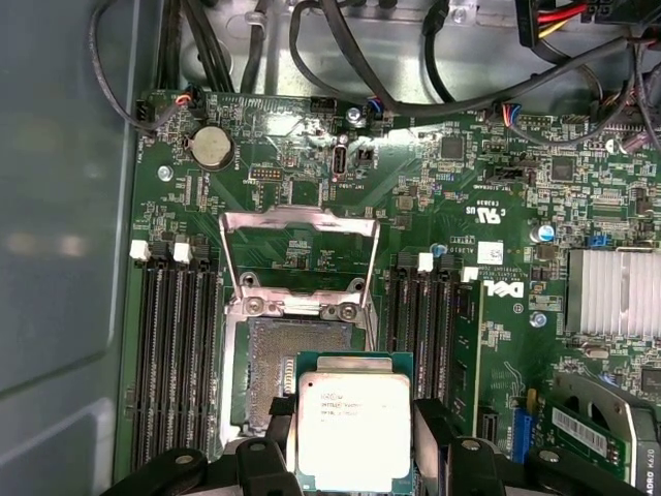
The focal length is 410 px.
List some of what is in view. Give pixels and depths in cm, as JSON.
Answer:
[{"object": "finned heatsink", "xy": [616, 296], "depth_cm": 19.8}, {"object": "cpu cover", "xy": [298, 215], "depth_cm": 20.5}]

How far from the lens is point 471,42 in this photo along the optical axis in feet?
0.74

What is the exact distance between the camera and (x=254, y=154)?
21.0cm

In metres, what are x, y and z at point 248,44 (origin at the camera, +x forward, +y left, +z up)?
(0.228, 0.046, 0.117)

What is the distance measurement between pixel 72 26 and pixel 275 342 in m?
0.16

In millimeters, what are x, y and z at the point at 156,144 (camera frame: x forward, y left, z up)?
(210, 90, 56)

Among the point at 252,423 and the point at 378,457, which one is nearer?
the point at 378,457

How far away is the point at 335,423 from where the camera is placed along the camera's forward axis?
0.14 meters

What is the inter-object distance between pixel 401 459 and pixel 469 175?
14.0cm

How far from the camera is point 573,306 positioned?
20.2 centimetres

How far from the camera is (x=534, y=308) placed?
20.8 cm

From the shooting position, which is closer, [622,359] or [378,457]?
[378,457]

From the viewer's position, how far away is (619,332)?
19.8 cm

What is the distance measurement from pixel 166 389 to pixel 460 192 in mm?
179

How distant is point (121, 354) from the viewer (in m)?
0.20

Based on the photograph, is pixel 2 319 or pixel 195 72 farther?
pixel 195 72

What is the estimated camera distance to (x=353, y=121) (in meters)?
0.21

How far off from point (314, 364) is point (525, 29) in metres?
0.17
